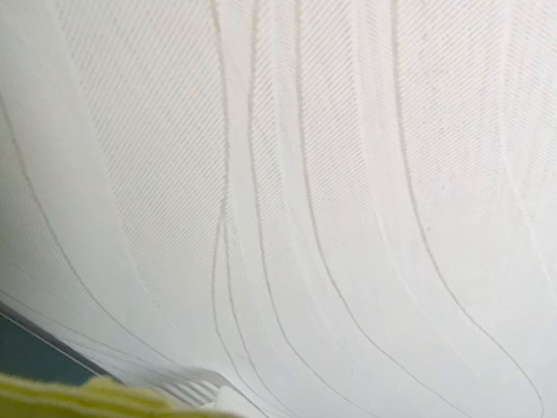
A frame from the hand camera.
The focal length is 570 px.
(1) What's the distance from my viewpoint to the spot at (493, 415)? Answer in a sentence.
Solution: In camera coordinates, the spot at (493, 415) has a depth of 73.9 centimetres.
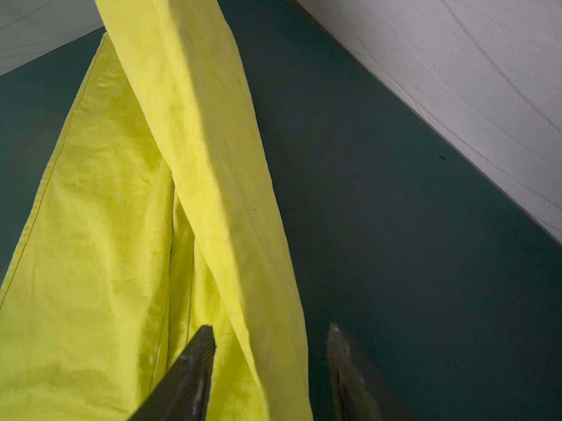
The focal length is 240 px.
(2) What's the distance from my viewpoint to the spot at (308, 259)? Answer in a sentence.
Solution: In camera coordinates, the spot at (308, 259) has a depth of 24.5 centimetres.
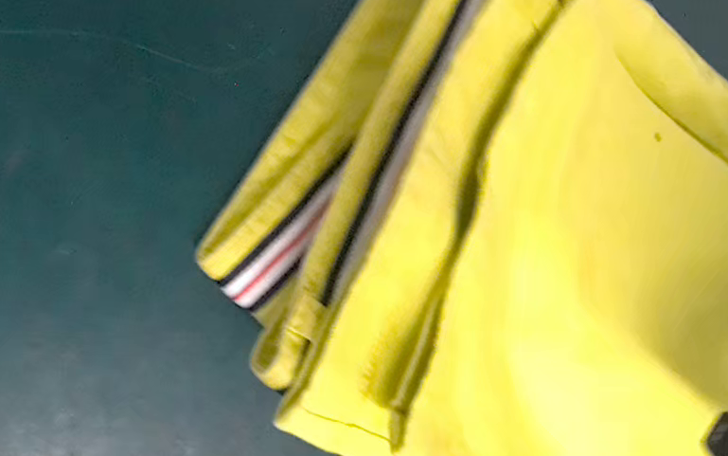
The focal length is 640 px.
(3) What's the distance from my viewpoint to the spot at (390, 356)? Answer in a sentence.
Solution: In camera coordinates, the spot at (390, 356) has a depth of 22.7 centimetres.
